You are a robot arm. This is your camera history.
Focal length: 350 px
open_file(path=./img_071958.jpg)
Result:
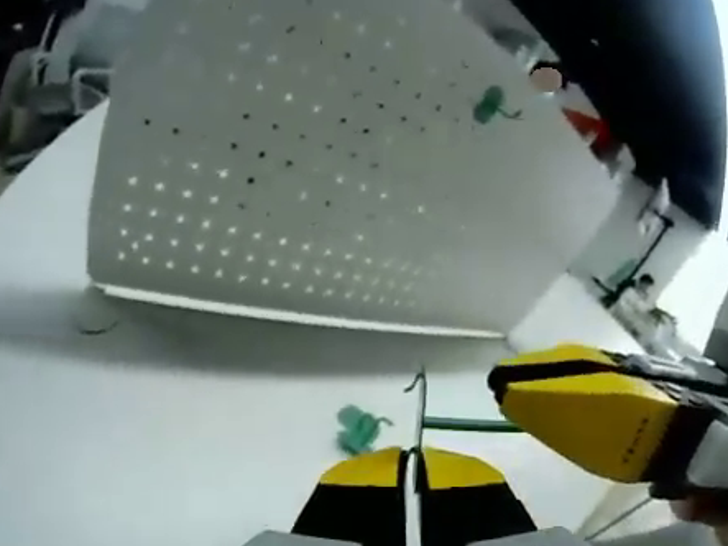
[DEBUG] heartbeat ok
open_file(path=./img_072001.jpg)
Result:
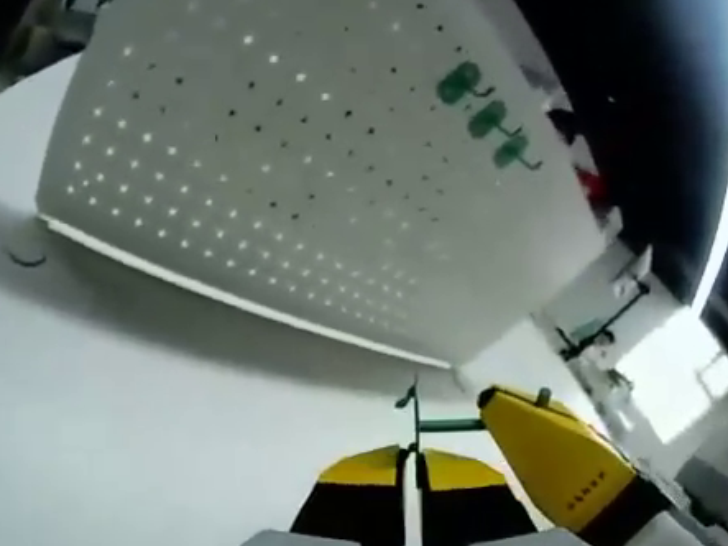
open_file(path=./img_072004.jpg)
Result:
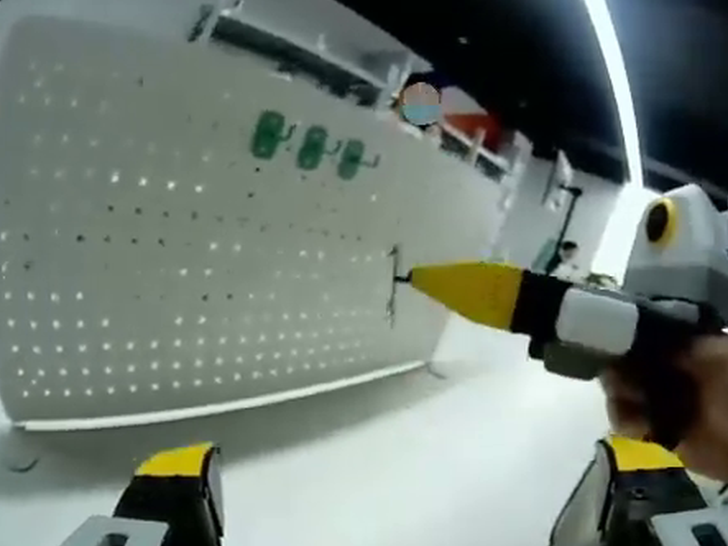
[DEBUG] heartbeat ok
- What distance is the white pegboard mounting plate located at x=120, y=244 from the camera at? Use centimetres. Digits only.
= 24.4
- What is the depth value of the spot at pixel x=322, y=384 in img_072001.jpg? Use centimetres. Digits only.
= 38.2
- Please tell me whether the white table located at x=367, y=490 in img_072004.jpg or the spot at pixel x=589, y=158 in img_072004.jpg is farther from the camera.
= spot at pixel x=589, y=158 in img_072004.jpg
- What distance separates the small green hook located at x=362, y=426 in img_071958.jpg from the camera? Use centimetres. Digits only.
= 31.6
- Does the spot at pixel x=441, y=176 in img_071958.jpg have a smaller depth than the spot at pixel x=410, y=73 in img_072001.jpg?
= No
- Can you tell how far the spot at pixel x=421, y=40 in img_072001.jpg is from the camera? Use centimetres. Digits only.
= 22.9
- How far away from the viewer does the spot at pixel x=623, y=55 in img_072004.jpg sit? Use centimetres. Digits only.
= 188.9
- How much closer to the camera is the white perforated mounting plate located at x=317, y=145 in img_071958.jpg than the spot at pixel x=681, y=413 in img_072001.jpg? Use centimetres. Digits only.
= 280.0
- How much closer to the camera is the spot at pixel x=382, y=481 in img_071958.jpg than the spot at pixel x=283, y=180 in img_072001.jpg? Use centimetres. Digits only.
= 20.8
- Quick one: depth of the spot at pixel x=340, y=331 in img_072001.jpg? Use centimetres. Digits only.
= 45.9
